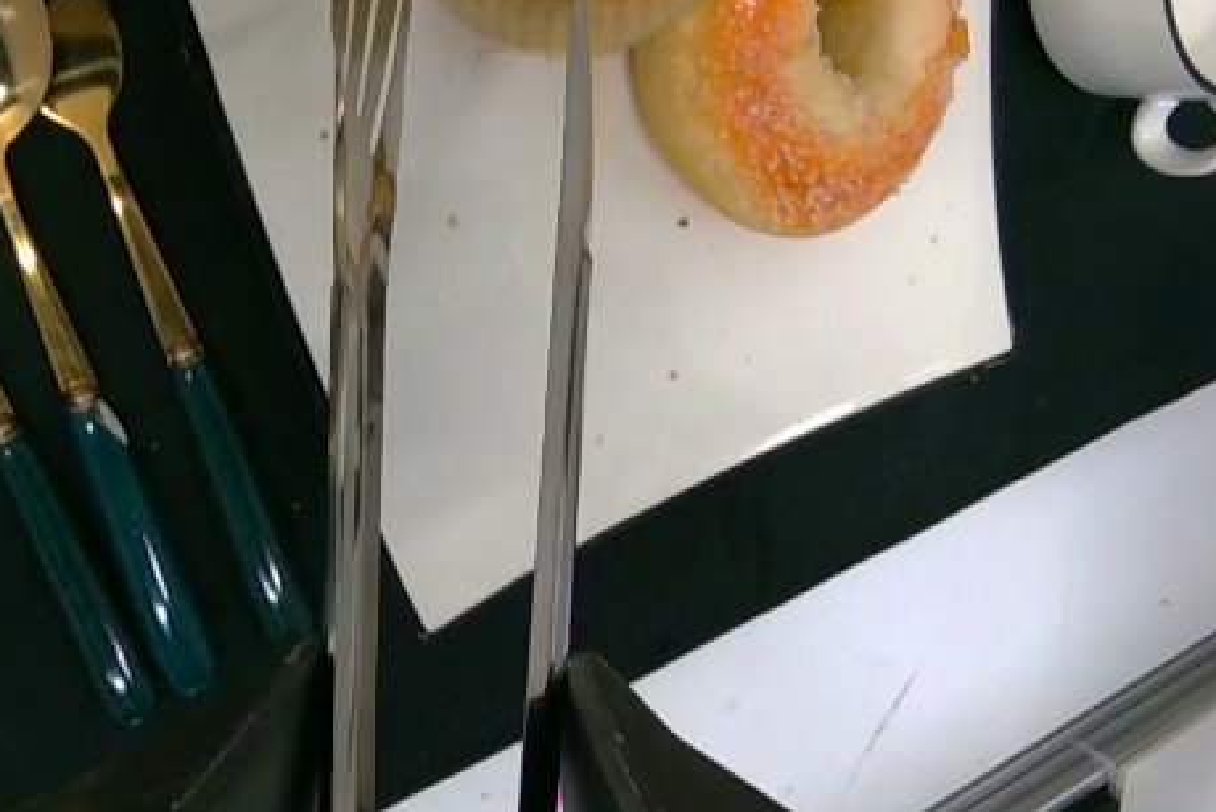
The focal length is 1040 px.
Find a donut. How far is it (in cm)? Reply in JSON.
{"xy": [794, 96], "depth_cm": 23.4}
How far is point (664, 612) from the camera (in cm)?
33.3
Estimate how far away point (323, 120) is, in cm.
22.2
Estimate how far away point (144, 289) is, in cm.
22.7
